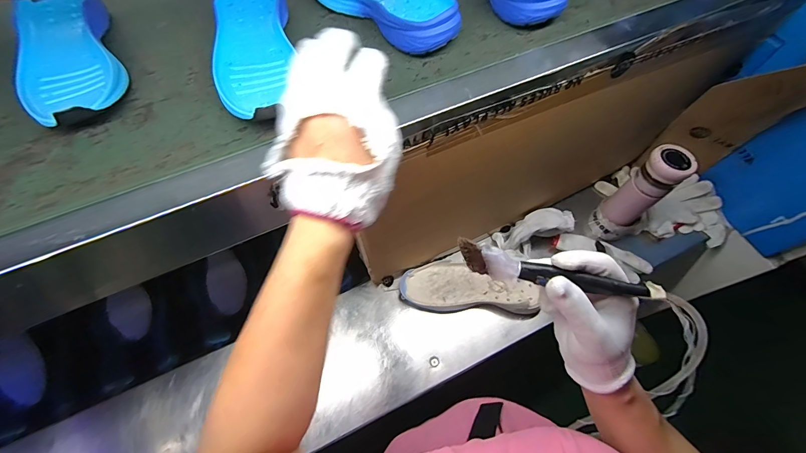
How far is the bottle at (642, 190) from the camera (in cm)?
66.6
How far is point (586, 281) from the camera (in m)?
0.278
